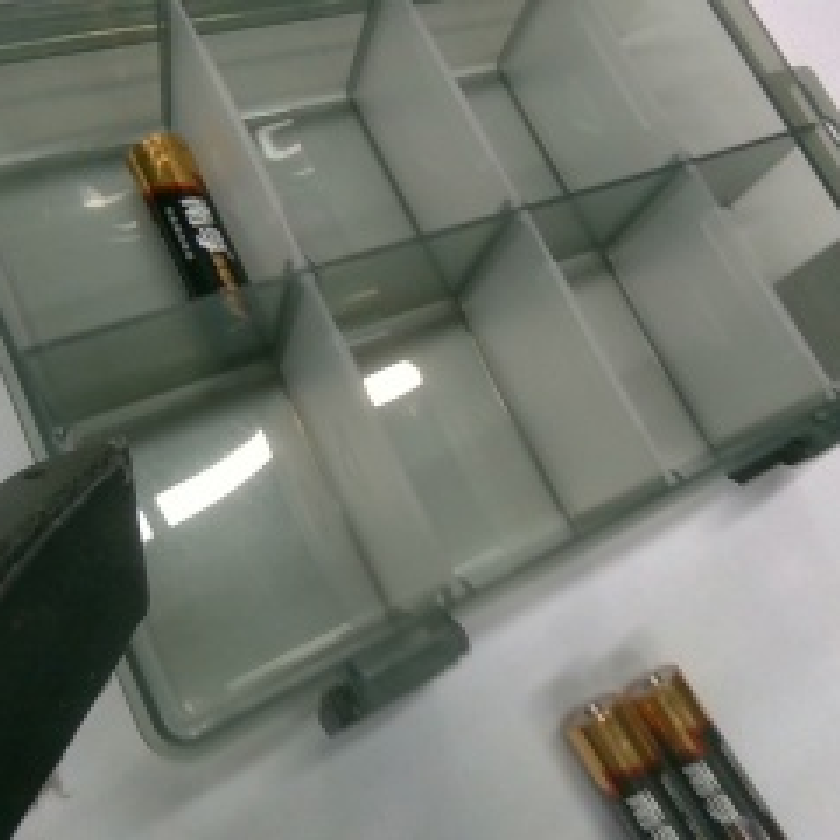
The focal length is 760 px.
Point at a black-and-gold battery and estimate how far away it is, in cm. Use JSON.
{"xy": [159, 159], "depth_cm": 16.2}
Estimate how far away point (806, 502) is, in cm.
20.6
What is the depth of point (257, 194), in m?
0.141
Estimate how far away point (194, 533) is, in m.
0.154
